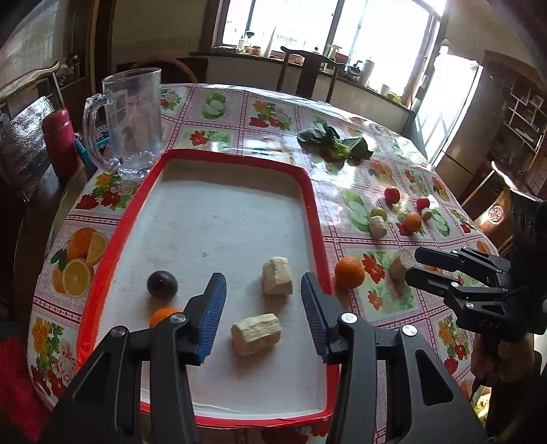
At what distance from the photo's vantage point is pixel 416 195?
15.81 inches

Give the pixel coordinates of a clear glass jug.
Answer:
(131, 123)

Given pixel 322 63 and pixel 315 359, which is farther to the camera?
pixel 322 63

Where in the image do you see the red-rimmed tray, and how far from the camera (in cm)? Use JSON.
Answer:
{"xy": [309, 191], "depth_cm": 26.9}

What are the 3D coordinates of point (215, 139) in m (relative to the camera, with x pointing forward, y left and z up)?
(0.353, 0.085, 0.152)

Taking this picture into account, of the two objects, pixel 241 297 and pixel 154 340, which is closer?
pixel 154 340

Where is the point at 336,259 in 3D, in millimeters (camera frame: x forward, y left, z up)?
(238, -88, -42)

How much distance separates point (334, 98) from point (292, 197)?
149.7cm

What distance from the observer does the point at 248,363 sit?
14.7cm

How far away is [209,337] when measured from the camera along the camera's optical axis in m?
0.08

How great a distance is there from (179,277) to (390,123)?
2.00 m

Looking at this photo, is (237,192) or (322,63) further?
(322,63)

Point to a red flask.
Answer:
(59, 139)

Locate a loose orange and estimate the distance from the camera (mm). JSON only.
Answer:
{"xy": [349, 272], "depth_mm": 195}

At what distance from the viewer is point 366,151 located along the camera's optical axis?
1.362 ft

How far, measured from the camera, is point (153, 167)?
0.774 ft

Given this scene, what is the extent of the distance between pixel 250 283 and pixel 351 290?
0.11m

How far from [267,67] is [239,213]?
4.799 feet

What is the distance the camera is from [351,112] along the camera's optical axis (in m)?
1.43

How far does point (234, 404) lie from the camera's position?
12.0cm

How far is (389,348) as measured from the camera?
6.0 centimetres

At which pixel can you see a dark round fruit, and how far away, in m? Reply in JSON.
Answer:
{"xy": [162, 285], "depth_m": 0.156}
